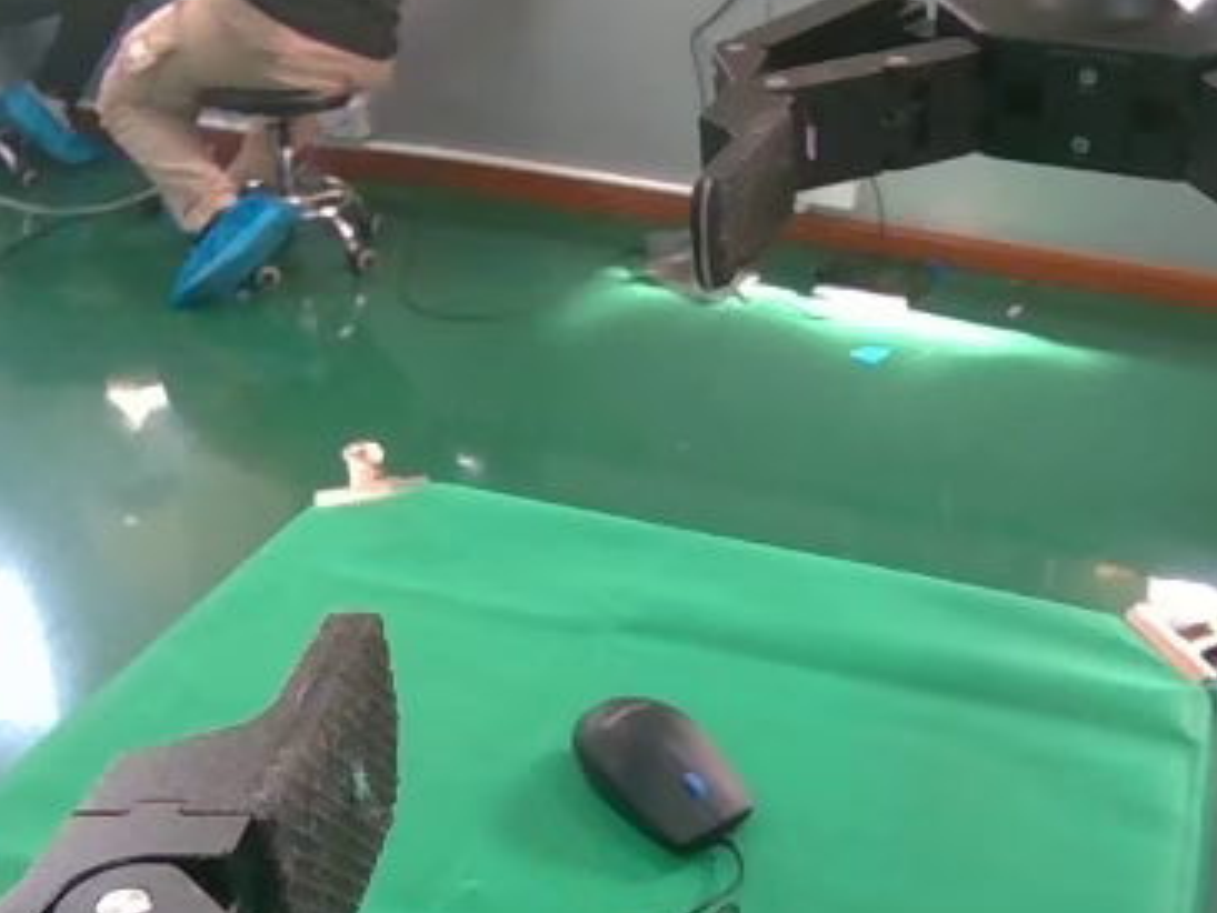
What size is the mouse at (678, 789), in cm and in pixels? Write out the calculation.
Physical size ≈ 9.4 cm
Edges: (596, 707), (726, 837)
Apparent size = √((726 − 596)² + (837 − 707)²) = 184 px
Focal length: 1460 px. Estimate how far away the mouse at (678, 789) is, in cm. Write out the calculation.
Distance = focal length × physical size ÷ apparent size = 1460 × 9.4 ÷ 184 = 74.6 cm
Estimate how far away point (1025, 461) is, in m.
2.264
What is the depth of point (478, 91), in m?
3.059
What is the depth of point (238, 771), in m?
0.124
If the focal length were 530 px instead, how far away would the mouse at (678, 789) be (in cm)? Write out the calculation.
Distance = focal length × physical size ÷ apparent size = 530 × 9.4 ÷ 184 = 27.1 cm
